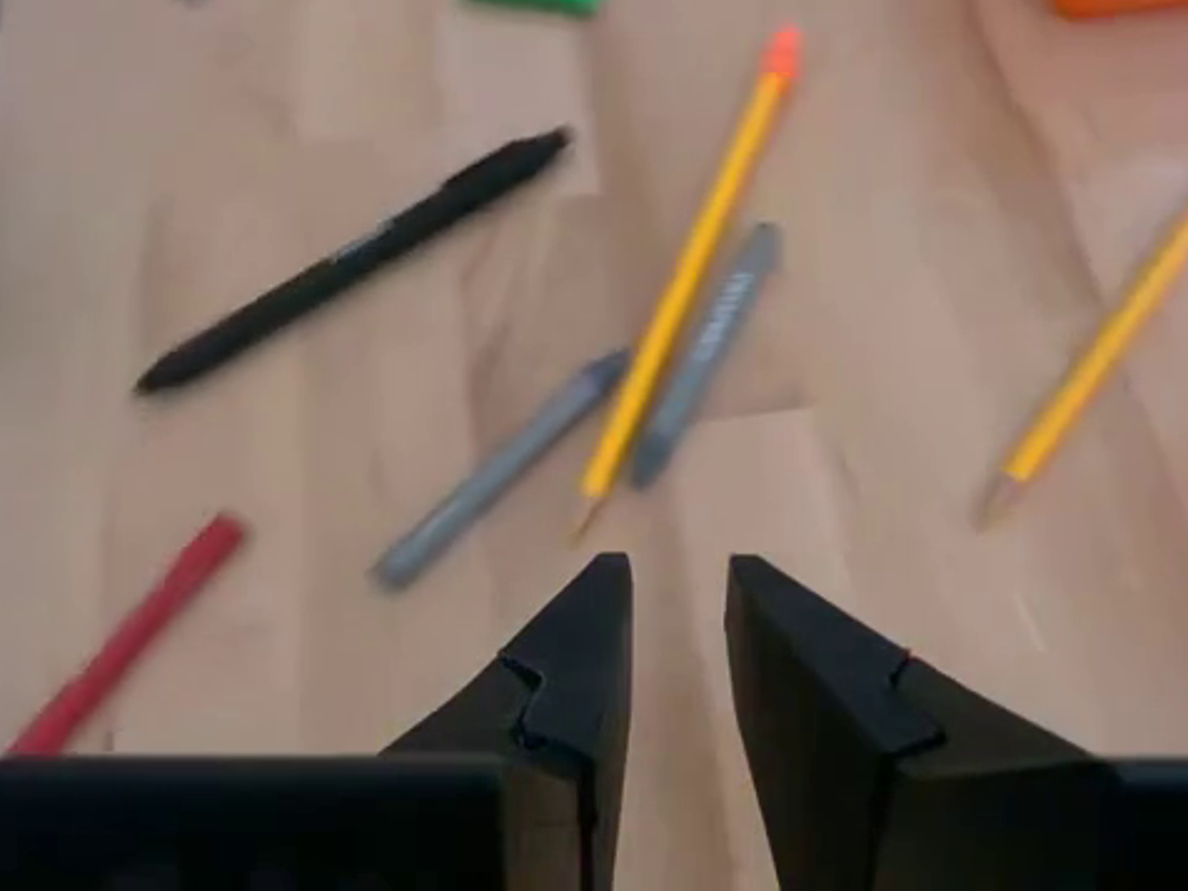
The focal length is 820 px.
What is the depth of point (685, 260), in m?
0.23
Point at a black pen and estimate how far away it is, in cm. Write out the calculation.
Pixel: (525, 155)
Edge pixels: (137, 389), (568, 132)
Size in pixels = √((568 − 137)² + (389 − 132)²) = 502 px
Physical size ≈ 14.4 cm
Distance = focal length × physical size ÷ size in pixels = 820 × 14.4 ÷ 502 = 23.5 cm
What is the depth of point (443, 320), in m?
0.23
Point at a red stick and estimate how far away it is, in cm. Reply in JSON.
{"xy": [136, 627], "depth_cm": 19.7}
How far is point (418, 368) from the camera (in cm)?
22.6
